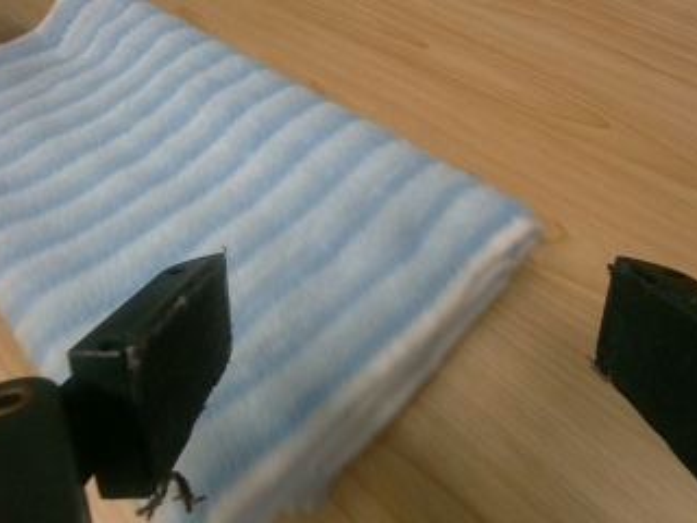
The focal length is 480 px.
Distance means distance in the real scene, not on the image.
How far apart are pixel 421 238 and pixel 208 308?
0.084m

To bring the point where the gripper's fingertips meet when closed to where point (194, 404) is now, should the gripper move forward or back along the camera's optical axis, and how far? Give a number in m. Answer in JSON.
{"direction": "back", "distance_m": 0.029}

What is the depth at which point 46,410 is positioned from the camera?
0.060 metres

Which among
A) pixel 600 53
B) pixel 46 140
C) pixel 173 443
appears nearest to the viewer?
pixel 173 443

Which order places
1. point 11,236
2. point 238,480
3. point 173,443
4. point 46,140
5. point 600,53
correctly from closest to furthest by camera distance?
point 173,443 → point 238,480 → point 11,236 → point 46,140 → point 600,53

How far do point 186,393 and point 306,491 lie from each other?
6.7 centimetres

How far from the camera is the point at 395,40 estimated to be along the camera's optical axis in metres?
0.247

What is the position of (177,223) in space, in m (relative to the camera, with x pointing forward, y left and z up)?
(0.168, 0.060, 0.013)

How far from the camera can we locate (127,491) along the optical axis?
0.227ft

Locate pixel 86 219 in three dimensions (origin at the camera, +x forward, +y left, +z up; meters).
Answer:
(0.173, 0.094, 0.015)

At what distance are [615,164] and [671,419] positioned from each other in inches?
5.53

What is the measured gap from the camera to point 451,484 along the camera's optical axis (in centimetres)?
13.1

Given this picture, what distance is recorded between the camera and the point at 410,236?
154mm

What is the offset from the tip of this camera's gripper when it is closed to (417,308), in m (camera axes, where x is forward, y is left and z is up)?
(0.027, -0.007, -0.007)

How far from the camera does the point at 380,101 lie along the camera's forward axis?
222 millimetres

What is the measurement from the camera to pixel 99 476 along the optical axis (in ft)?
0.225

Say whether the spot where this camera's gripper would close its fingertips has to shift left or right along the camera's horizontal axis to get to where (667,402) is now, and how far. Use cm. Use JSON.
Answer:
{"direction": "right", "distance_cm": 4.0}

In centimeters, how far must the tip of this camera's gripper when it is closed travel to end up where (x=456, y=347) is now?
5.1

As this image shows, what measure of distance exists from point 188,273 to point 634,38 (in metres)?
0.251

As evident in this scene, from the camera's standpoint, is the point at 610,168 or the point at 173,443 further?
the point at 610,168

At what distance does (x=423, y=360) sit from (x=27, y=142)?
18.3 cm

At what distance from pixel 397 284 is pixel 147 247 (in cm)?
8.6

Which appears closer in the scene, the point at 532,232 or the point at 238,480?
the point at 238,480

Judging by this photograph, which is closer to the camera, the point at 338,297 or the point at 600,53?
the point at 338,297

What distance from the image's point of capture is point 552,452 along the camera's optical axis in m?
0.133

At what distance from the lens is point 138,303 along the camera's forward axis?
7.7 cm

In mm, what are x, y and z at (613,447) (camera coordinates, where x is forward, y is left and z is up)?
(131, -76, -53)
